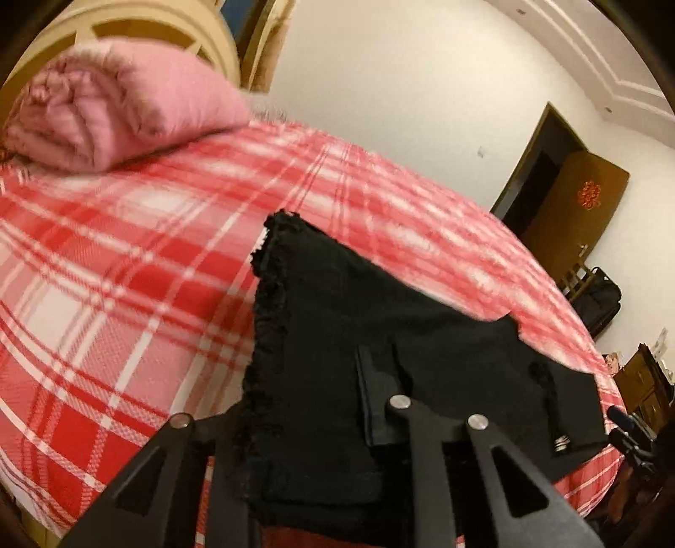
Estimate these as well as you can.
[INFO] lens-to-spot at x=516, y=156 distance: 65.9 in
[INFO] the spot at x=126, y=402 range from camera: 3.5 in
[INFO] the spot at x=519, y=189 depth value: 119.9 in
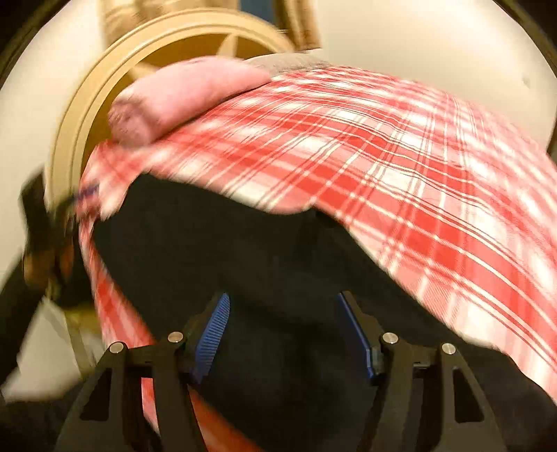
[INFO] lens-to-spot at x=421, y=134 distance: 13.3 in
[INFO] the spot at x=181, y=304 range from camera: 7.3 in
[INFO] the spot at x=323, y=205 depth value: 9.8 in
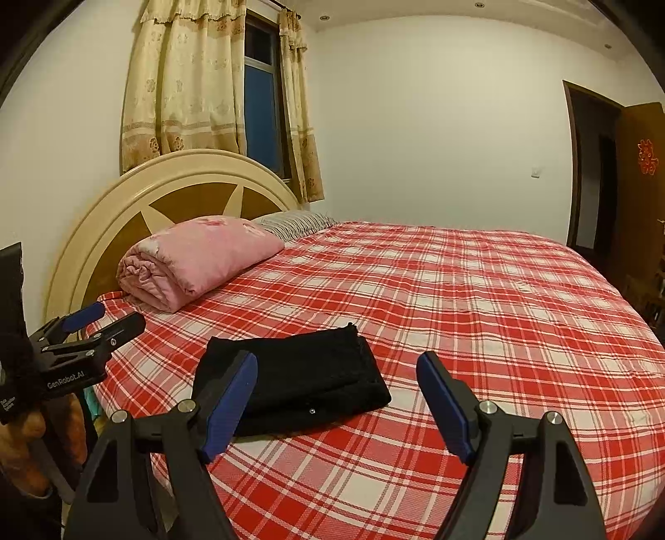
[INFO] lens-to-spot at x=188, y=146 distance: 37.0 in
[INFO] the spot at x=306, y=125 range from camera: 61.6 in
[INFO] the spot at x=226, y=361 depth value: 15.8 in
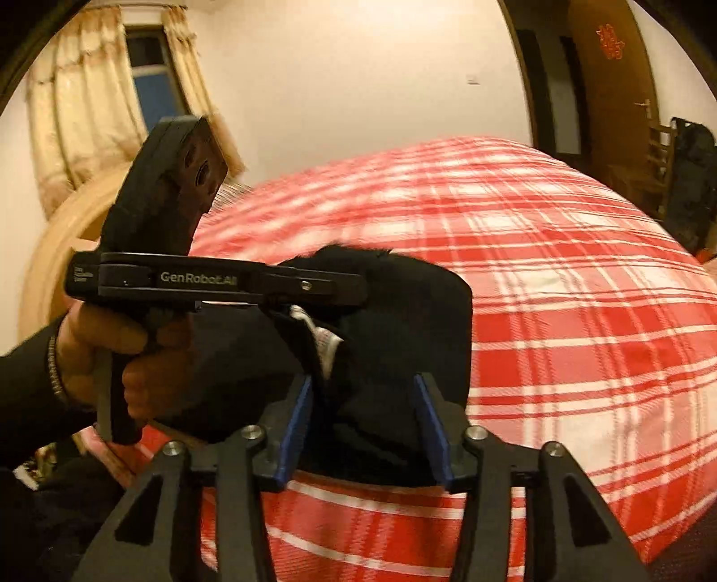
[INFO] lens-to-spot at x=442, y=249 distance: 11.6 in
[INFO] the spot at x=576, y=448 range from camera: 4.2 in
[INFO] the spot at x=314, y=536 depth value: 4.5 in
